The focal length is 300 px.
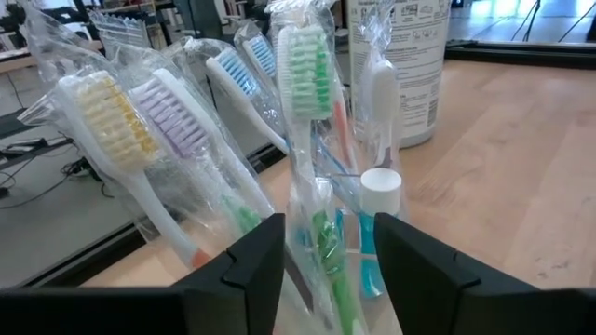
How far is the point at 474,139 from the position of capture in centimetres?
36.5

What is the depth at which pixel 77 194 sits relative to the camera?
6.516ft

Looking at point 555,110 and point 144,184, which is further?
point 555,110

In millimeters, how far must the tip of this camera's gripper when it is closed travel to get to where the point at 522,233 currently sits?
215

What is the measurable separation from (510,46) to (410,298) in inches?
28.05

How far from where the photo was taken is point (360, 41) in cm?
31.5

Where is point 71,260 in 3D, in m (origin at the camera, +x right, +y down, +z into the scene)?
(-0.198, 0.077, 0.258)

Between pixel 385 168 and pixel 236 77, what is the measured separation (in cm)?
9.7

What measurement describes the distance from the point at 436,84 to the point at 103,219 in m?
1.935

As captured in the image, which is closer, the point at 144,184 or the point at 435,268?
the point at 435,268

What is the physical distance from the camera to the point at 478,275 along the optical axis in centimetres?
6.2

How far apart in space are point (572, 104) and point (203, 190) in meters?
0.511

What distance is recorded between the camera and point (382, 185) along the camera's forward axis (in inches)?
6.43

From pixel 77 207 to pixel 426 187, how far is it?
7.131ft

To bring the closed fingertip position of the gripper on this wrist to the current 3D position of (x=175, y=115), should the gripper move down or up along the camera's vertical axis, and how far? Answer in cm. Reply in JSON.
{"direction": "up", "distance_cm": 3.7}

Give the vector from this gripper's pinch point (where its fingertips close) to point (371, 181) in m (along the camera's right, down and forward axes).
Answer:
(0.029, -0.013, 0.058)

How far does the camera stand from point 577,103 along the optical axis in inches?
15.98

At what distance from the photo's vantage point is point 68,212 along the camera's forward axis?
5.999 ft

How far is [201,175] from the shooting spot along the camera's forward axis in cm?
10.7

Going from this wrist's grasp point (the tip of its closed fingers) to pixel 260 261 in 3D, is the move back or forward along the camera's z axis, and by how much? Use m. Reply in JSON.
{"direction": "back", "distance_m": 0.040}

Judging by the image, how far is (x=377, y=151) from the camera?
0.166 m

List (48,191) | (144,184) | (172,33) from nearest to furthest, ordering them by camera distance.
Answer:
1. (144,184)
2. (48,191)
3. (172,33)

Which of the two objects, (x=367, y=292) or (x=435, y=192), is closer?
(x=367, y=292)

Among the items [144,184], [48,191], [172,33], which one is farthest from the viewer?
[172,33]

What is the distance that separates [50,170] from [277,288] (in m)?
2.946

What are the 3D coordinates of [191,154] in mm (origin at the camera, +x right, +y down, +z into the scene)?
(-37, -6, 104)

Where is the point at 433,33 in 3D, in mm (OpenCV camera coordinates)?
(132, -136, 297)
